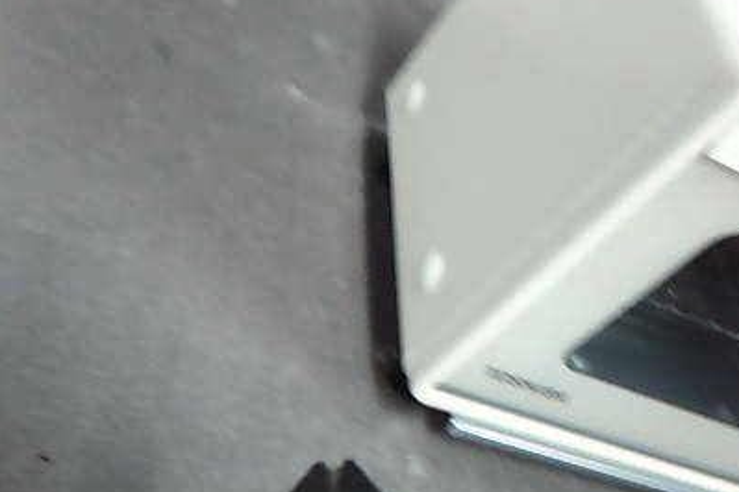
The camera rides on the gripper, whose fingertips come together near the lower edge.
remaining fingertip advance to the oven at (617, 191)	15 centimetres
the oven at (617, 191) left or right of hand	Right
